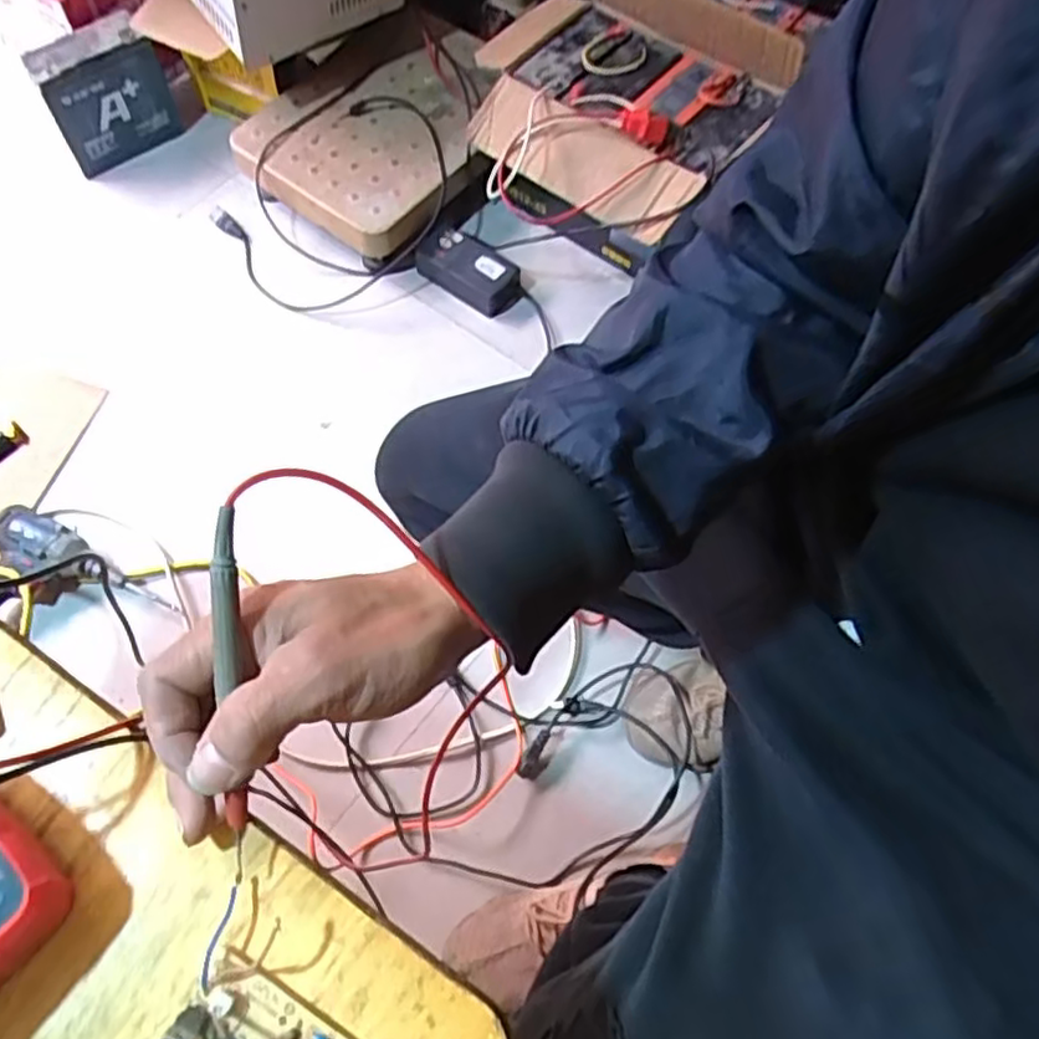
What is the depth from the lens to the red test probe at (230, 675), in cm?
30.5
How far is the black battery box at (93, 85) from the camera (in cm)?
122.4
